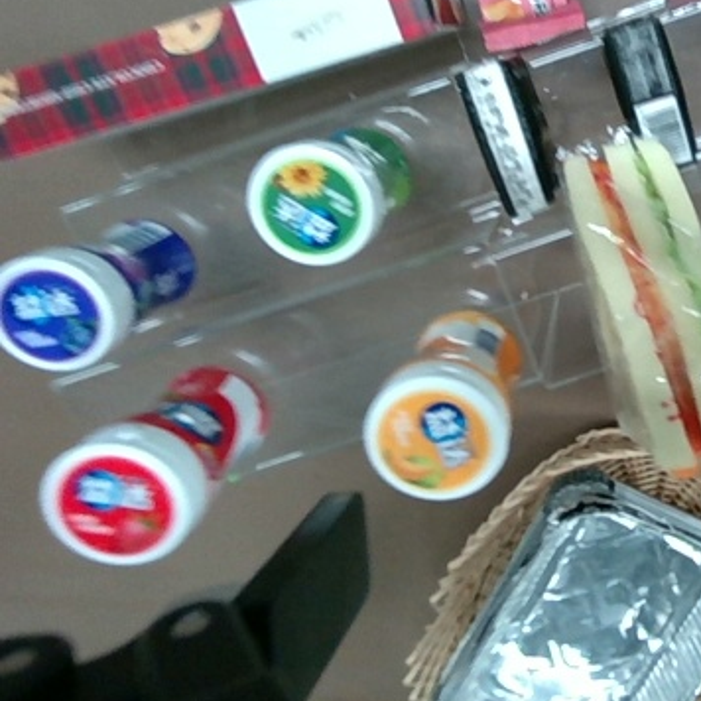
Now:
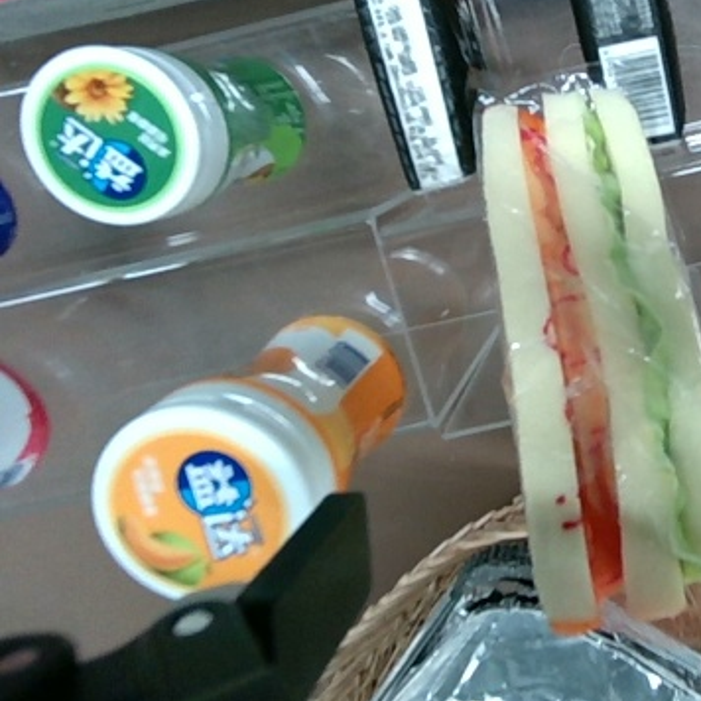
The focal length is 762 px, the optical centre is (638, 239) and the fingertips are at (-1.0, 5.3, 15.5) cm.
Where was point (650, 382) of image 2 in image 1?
out of view
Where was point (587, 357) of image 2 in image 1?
[665, 319]
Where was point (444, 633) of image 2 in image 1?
[540, 540]
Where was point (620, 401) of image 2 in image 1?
[689, 343]
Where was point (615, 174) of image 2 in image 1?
[661, 198]
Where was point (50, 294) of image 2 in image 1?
[252, 315]
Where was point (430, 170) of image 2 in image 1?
[523, 203]
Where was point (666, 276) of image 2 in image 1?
out of view
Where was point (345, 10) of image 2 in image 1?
[431, 85]
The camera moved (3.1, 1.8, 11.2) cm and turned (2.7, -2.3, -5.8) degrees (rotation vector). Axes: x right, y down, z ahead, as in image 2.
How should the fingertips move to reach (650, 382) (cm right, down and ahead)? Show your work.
Match in image 1: out of view, so can't triangulate
Estimated depth ≈ 18.4 cm
Right of the camera = (x - centre x) * depth / focal length = (650 - 638) * 18.4 / 762 = 0.3 cm
Down from the camera = (y - centre y) * depth / focal length = (382 - 239) * 18.4 / 762 = 3.5 cm
From the fingertips = (right, down, depth) - fingertips = (0.3, 3.5, 18.4) - (-1.0, 5.3, 15.5) = (1.3, -1.8, 2.9) cm
Between the fingers? no
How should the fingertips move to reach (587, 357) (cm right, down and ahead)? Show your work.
Match in image 1: (665, 319)
Lens distortion: small
Corrected for the turn = (665, 319) rotated by (-2.7, 2.3, 5.8) degrees = (686, 360)
Parallax in x = 686 - 587 = 99 px
Pixels from centre = 686 - 638 = 48 px
Depth = (focal length * move right - pixels from centre * move ahead) / parallax = (762 * 3.1 - 48 * 11.2) / 99 = (2362.2 - 537.6) / 99 = 1824.6 / 99 = 18.4 cm
Right of the camera = (x - centre x) * depth / focal length = (587 - 638) * 18.4 / 762 = -1.2 cm
Down from the camera = (y - centre y) * depth / focal length = (357 - 239) * 18.4 / 762 = 2.8 cm
From the fingertips = (right, down, depth) - fingertips = (-1.2, 2.8, 18.4) - (-1.0, 5.3, 15.5) = (-0.2, -2.5, 2.9) cm
Between the fingers? no
